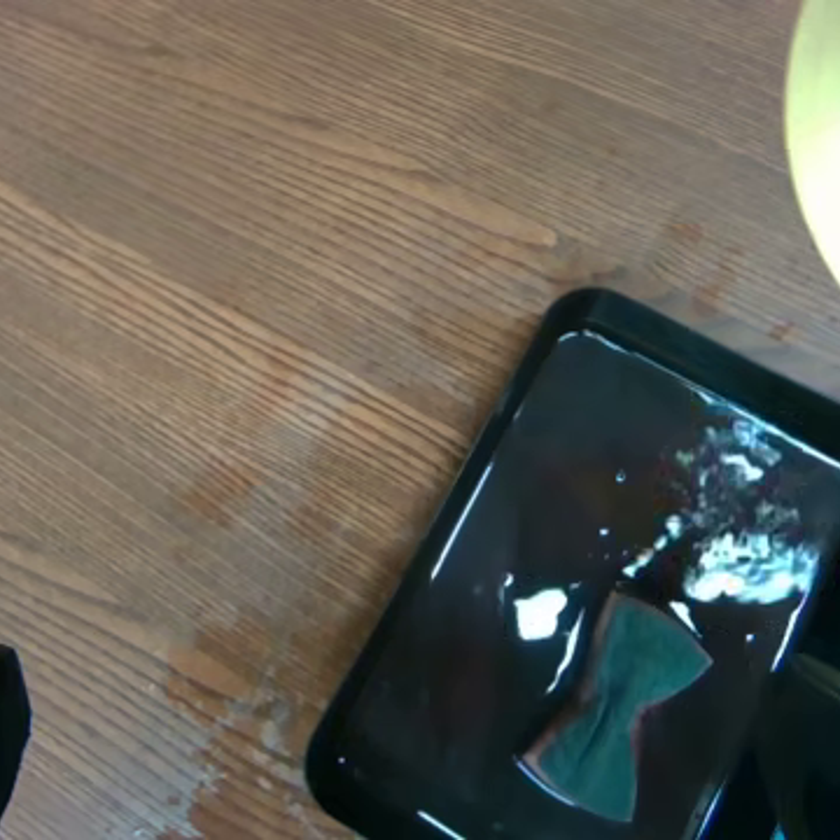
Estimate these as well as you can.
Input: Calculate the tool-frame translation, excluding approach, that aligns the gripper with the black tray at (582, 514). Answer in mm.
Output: right: 94 millimeters, then down: 136 millimeters
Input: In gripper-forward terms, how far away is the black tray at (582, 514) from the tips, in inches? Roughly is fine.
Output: 10 inches
